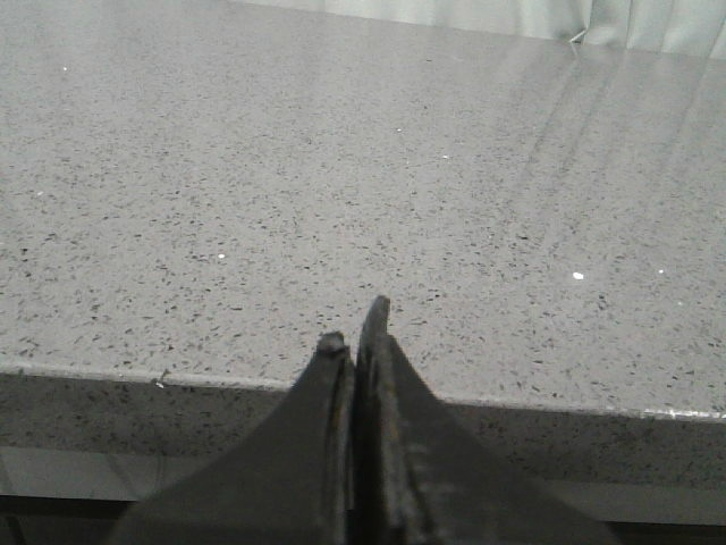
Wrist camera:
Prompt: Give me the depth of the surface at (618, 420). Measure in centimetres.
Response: It's about 18.9 centimetres away.

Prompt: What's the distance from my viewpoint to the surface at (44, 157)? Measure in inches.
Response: Its depth is about 11.7 inches.

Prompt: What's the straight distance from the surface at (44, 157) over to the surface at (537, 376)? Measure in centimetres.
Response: Around 26.8 centimetres.

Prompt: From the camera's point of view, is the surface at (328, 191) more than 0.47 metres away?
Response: nope

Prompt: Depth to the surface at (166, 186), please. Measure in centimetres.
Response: Close to 28.4 centimetres.

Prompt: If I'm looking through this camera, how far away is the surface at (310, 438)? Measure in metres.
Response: It's roughly 0.076 metres from the lens.

